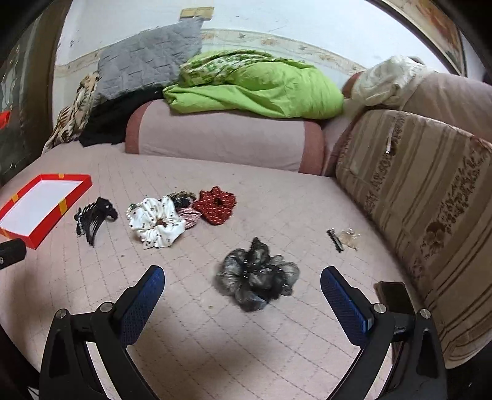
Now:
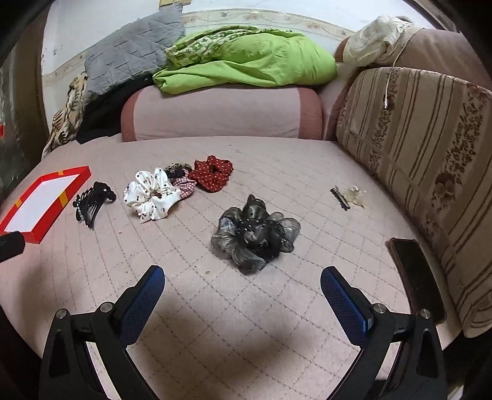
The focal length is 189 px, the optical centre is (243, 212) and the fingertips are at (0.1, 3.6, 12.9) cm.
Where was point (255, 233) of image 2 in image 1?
[259, 277]
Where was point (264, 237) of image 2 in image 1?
[268, 282]
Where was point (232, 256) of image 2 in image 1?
[235, 294]
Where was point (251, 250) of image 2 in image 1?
[254, 292]
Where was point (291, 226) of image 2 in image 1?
[291, 271]
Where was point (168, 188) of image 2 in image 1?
[174, 219]
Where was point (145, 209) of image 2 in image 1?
[150, 236]
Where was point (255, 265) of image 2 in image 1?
[256, 305]
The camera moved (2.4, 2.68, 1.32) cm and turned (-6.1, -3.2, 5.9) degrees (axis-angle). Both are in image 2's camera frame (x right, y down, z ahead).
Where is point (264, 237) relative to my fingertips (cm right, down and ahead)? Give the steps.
Match in image 1: (268, 282)
Lens distortion: small
Without the rotation = (268, 282) rotated by (6.1, 3.2, -5.9) degrees = (284, 257)
Parallax in x = 284 − 264 = 20 px
Pixels from centre = 284 − 243 = 41 px
Depth = (focal length × move right − pixels from centre × move ahead) ÷ parallax = (189 × 2.4 − 41 × 1.32) ÷ 20 = (453.6 − 54.12) ÷ 20 = 399.48 ÷ 20 = 20.0 cm
Right of the camera = (x − centre x) × depth ÷ focal length = (264 − 243) × 20.0 ÷ 189 = 2.2 cm
Down from the camera = (y − centre y) × depth ÷ focal length = (237 − 212) × 20.0 ÷ 189 = 2.6 cm
Offset = (right, down, depth) − fingertips = (2.2, 2.6, 20.0) − (0.1, 3.6, 12.9) = (2.1, -1.0, 7.1) cm
Between the fingers? no
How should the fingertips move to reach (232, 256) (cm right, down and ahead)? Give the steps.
Match in image 1: (235, 294)
Lens distortion: small
Without the rotation = (235, 294) rotated by (6.1, 3.2, -5.9) degrees = (253, 271)
Parallax in x = 253 − 232 = 21 px
Pixels from centre = 253 − 243 = 10 px
Depth = (focal length × move right − pixels from centre × move ahead) ÷ parallax = (189 × 2.4 − 10 × 1.32) ÷ 21 = (453.6 − 13.2) ÷ 21 = 440.4 ÷ 21 = 21.0 cm
Right of the camera = (x − centre x) × depth ÷ focal length = (232 − 243) × 21.0 ÷ 189 = -1.2 cm
Down from the camera = (y − centre y) × depth ÷ focal length = (256 − 212) × 21.0 ÷ 189 = 4.9 cm
Offset = (right, down, depth) − fingertips = (-1.2, 4.9, 21.0) − (0.1, 3.6, 12.9) = (-1.3, 1.3, 8.1) cm
Between the fingers? no
